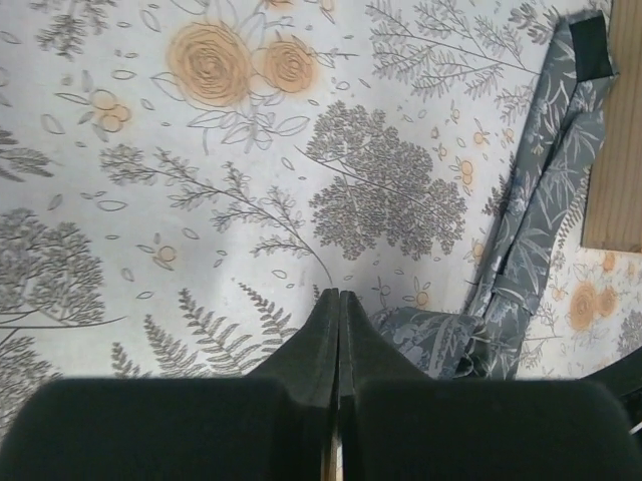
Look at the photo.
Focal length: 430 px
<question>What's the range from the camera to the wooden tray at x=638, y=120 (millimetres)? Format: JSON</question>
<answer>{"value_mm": 336}</answer>
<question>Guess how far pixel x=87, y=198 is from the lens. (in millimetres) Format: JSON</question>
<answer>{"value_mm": 192}</answer>
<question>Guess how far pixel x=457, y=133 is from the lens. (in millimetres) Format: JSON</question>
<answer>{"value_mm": 289}</answer>
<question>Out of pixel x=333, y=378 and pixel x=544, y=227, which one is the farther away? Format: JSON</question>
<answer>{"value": "pixel x=544, y=227"}</answer>
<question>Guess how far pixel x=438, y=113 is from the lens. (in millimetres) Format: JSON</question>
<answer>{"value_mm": 280}</answer>
